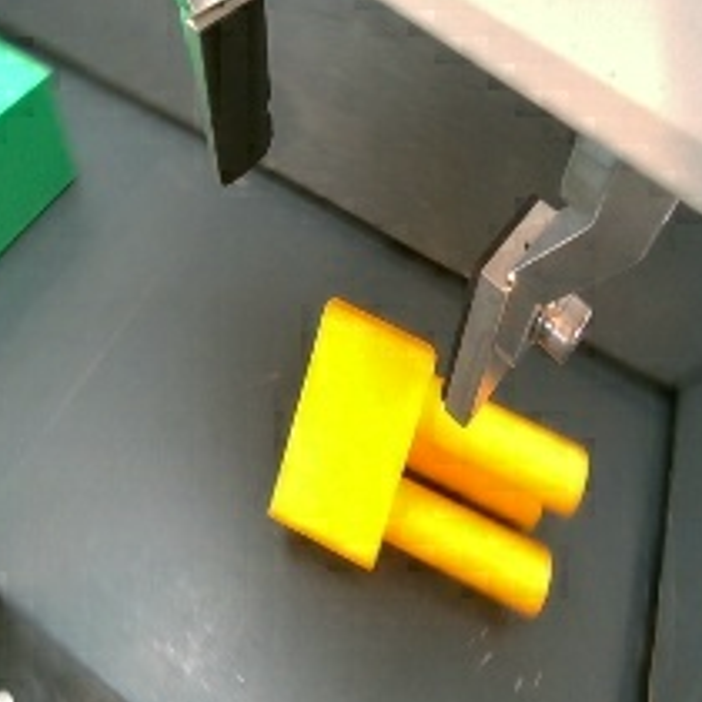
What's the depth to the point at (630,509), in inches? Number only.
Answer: 9.3
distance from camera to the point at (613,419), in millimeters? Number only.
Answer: 258
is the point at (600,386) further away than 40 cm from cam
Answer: No.
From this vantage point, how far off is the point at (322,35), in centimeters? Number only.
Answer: 28.6
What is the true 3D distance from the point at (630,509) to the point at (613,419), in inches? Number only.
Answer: 1.4
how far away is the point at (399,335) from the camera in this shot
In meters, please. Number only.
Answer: 0.180
